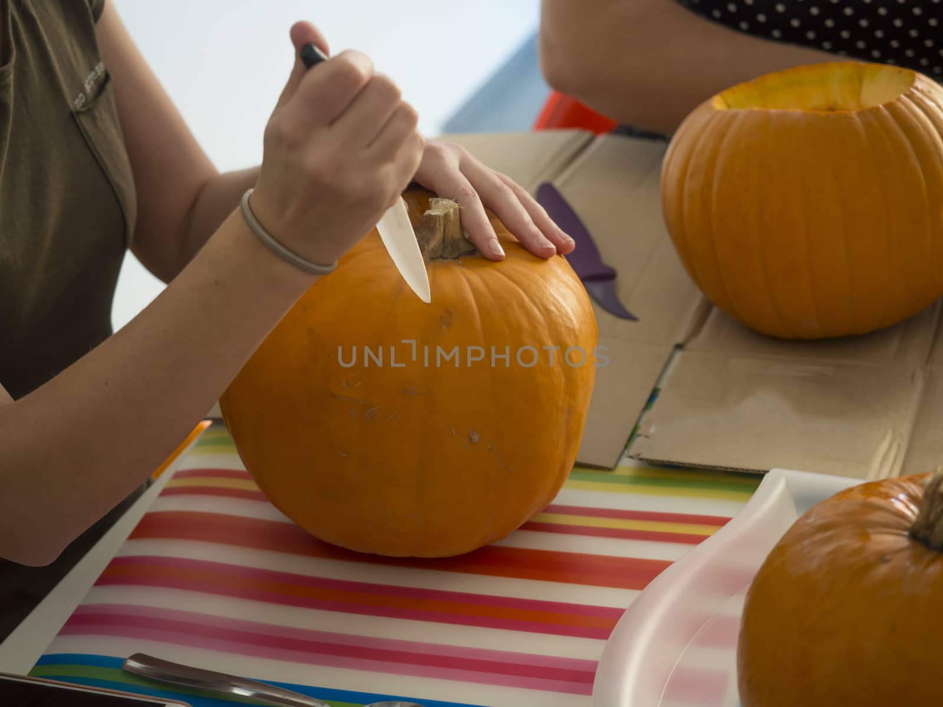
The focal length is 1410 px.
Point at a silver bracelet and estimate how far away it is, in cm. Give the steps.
Location: (279, 246)
Endpoints: (240, 210), (325, 274)
Apparent span = sqrt((325 - 240)^2 + (274 - 210)^2) = 106 px
Physical span ≈ 6.2 cm
Distance from the camera = focal length * physical span / apparent span = 1410 * 6.2 / 106 = 82.5 cm
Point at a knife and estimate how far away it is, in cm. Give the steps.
Location: (391, 221)
Endpoints: (306, 45), (429, 301)
Apparent span = sqrt((429 - 306)^2 + (301 - 45)^2) = 284 px
Physical span ≈ 17.7 cm
Distance from the camera = focal length * physical span / apparent span = 1410 * 17.7 / 284 = 87.9 cm
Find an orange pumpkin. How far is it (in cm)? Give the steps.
Location: (419, 396)
Endpoints: (257, 481), (592, 306)
Apparent span = sqrt((592 - 257)^2 + (481 - 306)^2) = 378 px
Physical span ≈ 25.1 cm
Distance from the camera = focal length * physical span / apparent span = 1410 * 25.1 / 378 = 93.6 cm
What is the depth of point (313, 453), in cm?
94.0
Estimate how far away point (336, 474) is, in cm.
94.2
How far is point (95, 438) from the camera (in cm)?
86.4
